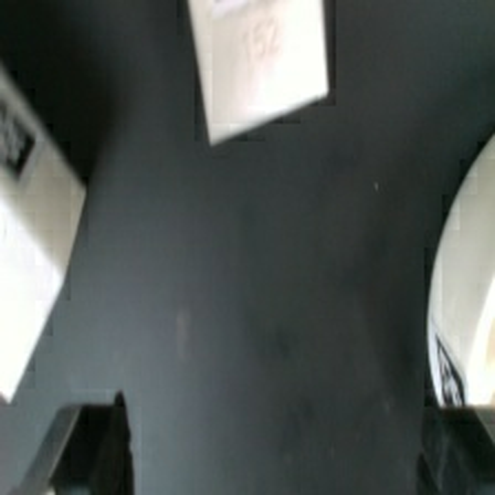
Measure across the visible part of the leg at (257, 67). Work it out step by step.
Actual size ≈ 3.7 cm
Edge pixels: (200, 72), (328, 62)
Apparent size = √((328 − 200)² + (72 − 62)²) = 128 px
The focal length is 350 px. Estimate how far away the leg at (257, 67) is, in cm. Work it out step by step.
Depth = focal length × actual size / apparent size = 350 × 3.7 / 128 = 10.1 cm
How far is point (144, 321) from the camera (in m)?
0.153
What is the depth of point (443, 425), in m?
0.075
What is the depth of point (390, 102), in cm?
13.5
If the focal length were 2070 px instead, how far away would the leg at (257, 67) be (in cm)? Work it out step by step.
Depth = focal length × actual size / apparent size = 2070 × 3.7 / 128 = 59.8 cm
